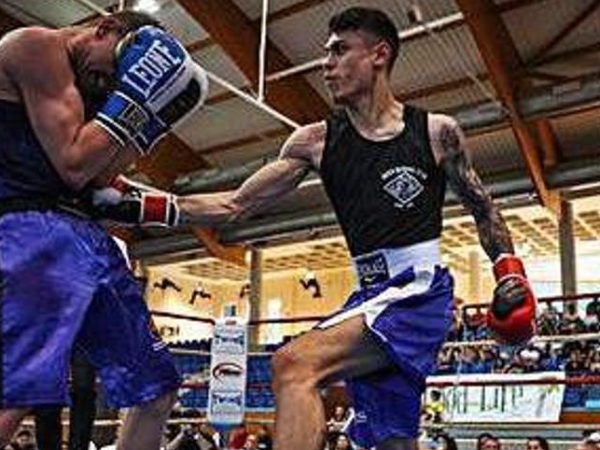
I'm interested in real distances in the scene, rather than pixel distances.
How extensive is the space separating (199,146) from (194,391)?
12.6ft

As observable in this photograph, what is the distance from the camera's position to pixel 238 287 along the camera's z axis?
21.9 metres

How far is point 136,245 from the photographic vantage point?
15.4 meters

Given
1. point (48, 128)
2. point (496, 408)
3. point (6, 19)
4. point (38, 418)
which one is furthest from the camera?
point (6, 19)

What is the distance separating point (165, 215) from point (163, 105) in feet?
1.24

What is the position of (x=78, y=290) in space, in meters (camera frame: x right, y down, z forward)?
(-0.44, 0.13, 1.63)

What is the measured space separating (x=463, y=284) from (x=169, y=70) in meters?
17.8

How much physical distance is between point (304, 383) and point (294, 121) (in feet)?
31.1

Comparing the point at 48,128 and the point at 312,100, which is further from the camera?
the point at 312,100

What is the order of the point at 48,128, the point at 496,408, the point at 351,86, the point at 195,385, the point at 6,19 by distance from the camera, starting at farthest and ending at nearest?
the point at 6,19
the point at 496,408
the point at 195,385
the point at 351,86
the point at 48,128

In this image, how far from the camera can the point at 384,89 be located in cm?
228

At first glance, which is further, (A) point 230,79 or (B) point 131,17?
(A) point 230,79

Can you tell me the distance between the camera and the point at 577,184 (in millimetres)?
11334

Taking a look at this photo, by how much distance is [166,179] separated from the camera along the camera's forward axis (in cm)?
1299

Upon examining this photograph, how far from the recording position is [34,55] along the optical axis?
63.7 inches

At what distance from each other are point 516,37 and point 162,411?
8.93m

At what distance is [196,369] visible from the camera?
13.3 metres

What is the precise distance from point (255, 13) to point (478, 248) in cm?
888

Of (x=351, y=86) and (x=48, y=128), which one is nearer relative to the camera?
(x=48, y=128)

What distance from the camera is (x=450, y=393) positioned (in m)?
8.46

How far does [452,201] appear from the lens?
11.8m

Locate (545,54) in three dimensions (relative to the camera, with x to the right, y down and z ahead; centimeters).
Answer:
(300, -209, 1019)

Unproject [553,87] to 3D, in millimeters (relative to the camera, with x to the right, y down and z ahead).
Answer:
(3031, -1644, 9938)
